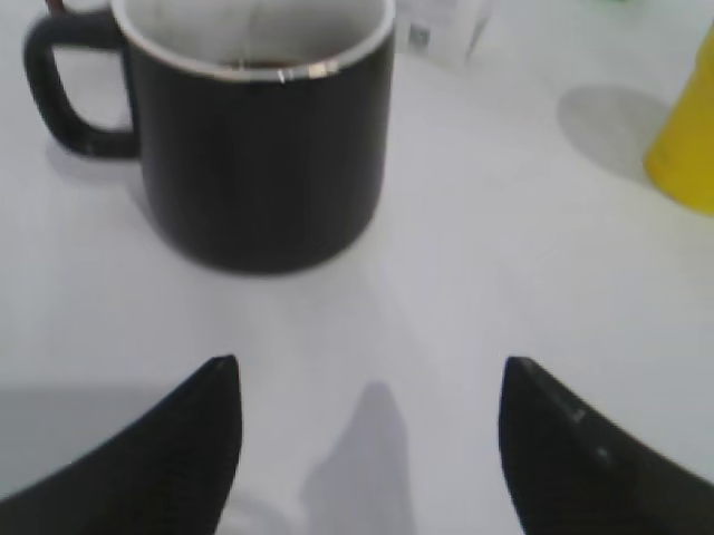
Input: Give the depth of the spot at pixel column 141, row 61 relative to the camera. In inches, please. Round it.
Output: 6in
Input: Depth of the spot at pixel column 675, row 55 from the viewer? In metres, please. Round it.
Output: 0.32m
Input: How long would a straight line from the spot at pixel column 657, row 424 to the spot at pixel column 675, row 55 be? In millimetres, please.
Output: 239mm
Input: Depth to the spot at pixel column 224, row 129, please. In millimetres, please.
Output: 149mm
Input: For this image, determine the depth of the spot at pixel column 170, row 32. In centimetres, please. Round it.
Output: 18cm
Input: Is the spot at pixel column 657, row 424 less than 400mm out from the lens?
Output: yes
